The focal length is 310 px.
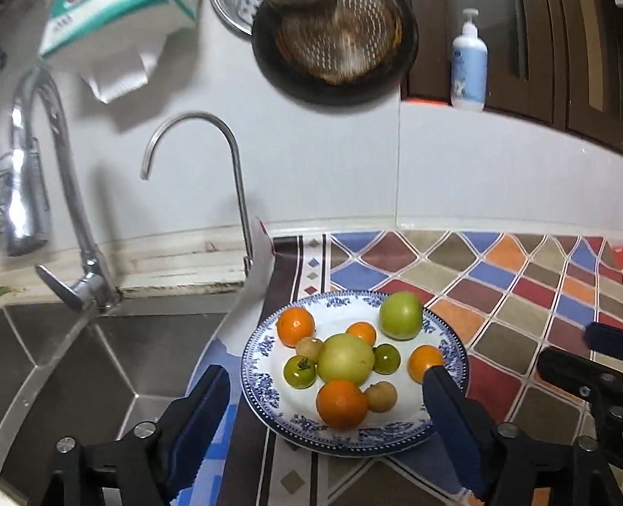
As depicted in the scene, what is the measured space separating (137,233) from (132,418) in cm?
34.0

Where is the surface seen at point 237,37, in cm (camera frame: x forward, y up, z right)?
(35.4, 31.8, -11.0)

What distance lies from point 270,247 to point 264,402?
0.265 meters

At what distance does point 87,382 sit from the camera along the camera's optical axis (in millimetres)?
353

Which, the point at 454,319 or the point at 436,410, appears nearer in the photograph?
the point at 436,410

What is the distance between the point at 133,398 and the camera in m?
0.464

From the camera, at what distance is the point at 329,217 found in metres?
0.483

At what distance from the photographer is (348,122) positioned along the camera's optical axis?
1.368 ft

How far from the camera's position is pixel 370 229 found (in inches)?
18.58

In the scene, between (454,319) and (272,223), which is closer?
(454,319)

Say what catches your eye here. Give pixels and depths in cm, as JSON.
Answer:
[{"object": "blue-patterned plate", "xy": [454, 348], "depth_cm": 27.0}]

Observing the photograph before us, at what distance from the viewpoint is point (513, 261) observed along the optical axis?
449mm

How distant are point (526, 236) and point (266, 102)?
494 mm

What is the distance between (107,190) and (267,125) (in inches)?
12.03

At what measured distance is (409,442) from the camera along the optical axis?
0.598ft

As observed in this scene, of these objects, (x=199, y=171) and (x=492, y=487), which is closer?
(x=492, y=487)

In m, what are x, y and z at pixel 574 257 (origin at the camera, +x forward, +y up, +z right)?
(0.445, 0.010, 0.529)

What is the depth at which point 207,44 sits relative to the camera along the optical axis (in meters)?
0.355
